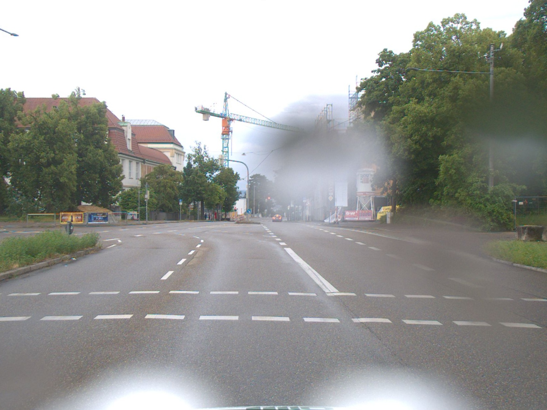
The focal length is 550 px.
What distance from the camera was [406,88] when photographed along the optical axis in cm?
4227

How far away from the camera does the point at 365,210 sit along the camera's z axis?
71.0 m

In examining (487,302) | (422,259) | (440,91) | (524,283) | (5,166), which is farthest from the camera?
(5,166)

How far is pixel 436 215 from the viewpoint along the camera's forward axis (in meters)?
39.8

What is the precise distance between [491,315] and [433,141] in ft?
131

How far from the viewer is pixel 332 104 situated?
75502 millimetres

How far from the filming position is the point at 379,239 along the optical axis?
2668 centimetres

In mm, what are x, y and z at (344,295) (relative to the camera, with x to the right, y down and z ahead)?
(1233, 1503, 9686)

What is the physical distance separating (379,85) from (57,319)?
41649 millimetres

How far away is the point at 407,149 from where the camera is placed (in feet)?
126

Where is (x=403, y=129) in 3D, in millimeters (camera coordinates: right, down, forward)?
(9354, -5189, 39800)

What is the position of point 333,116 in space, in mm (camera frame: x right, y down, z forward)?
(8154, -11585, 75796)

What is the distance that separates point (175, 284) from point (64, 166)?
42.7 m

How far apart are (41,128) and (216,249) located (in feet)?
120

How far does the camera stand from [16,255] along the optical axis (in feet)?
41.8

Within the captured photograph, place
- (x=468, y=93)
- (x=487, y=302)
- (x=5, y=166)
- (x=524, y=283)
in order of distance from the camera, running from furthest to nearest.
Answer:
(x=5, y=166), (x=468, y=93), (x=524, y=283), (x=487, y=302)

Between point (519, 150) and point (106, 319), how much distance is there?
3931 centimetres

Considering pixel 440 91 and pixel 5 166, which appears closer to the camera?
pixel 440 91

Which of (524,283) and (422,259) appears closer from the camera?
(524,283)

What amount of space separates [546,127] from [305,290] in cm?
1468

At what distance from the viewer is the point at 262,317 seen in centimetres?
754

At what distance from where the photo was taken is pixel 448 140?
37.3m

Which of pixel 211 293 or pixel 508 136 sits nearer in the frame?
pixel 211 293
